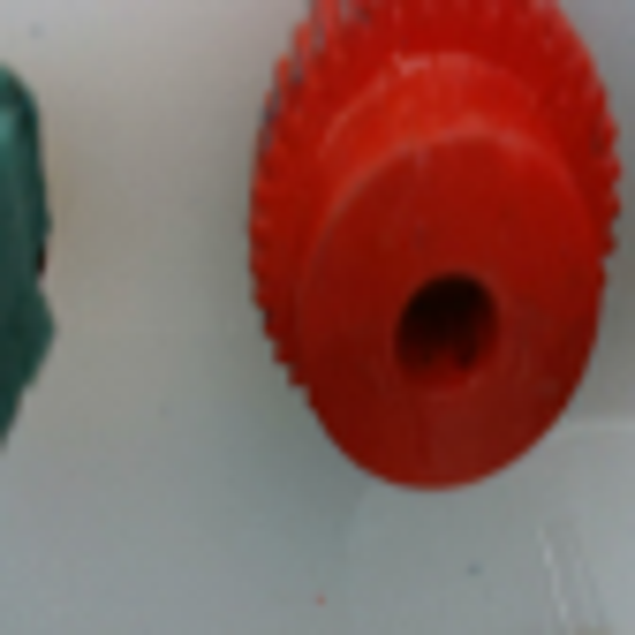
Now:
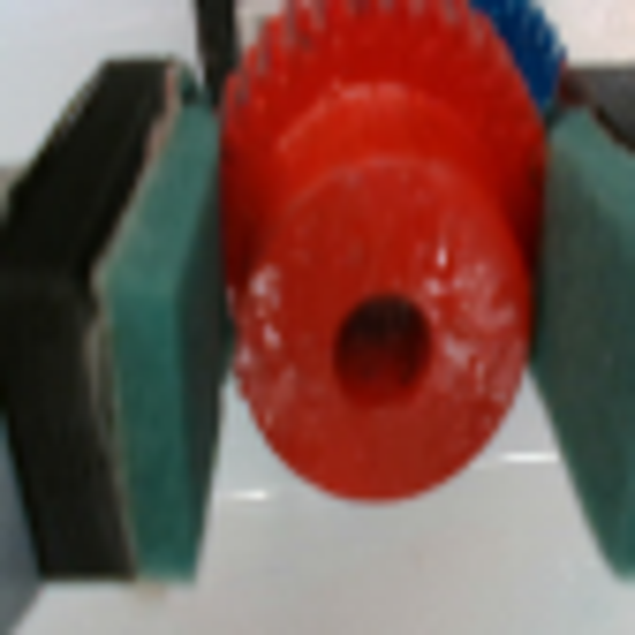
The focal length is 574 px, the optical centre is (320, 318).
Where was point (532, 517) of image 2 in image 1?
out of view
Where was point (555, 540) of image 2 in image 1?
out of view
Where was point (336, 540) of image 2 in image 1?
out of view
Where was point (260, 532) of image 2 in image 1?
out of view
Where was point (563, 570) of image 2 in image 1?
out of view
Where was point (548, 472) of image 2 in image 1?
out of view
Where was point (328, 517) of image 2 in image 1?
out of view
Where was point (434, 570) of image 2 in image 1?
out of view
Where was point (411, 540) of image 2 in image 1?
out of view
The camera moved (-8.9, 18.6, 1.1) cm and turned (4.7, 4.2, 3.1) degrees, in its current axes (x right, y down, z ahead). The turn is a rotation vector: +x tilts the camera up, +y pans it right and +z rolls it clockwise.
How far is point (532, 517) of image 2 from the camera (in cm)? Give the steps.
Same point in image 1: out of view, so can't triangulate
Depth by eye ≈ 36.0 cm
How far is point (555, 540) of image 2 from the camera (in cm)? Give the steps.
Same point in image 1: out of view, so can't triangulate
Depth by eye ≈ 36.7 cm
